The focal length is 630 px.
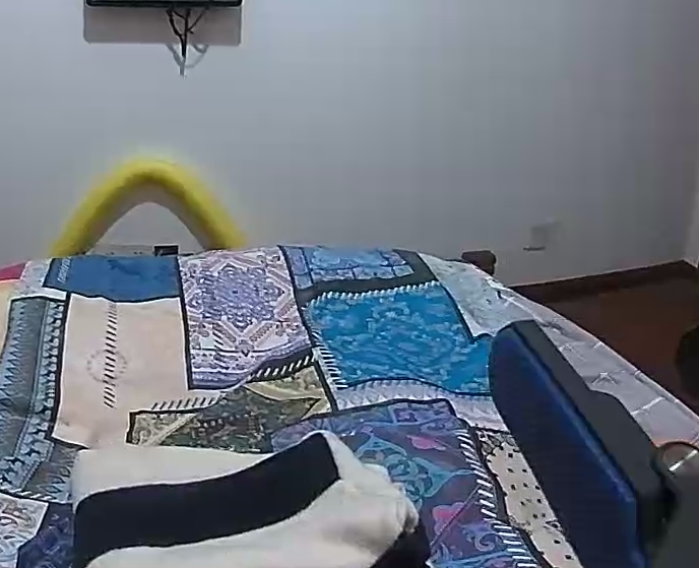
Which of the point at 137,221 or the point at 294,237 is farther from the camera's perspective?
the point at 294,237

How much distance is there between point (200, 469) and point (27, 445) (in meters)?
0.243

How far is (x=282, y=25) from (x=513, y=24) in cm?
74.3

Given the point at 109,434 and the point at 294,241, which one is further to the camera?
the point at 294,241

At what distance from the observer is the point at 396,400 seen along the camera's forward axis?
0.674 m

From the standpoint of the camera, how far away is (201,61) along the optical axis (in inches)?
60.73

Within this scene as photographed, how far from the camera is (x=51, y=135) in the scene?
4.904 feet

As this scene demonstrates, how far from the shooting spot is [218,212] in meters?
1.706

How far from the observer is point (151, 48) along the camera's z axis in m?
1.486

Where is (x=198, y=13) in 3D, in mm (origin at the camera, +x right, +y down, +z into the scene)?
(-384, -701, 1487)

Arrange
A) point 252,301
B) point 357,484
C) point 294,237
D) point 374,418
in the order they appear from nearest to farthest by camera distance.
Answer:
point 357,484, point 374,418, point 252,301, point 294,237

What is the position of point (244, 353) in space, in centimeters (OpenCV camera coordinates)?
(-13.6, 9.3, 82.4)

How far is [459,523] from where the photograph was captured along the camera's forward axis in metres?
0.505

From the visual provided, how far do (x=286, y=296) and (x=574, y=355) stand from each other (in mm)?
441

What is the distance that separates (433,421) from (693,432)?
1.296 ft

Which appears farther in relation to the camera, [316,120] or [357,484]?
[316,120]

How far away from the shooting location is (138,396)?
748 mm

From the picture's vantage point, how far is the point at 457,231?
2018 mm

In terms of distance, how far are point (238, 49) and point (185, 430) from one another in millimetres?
1181

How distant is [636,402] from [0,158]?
1573 millimetres

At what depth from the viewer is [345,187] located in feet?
5.982

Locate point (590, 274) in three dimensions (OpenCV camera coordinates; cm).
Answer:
(93.9, 0.1, 231.4)

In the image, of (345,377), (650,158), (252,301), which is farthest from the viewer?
(650,158)
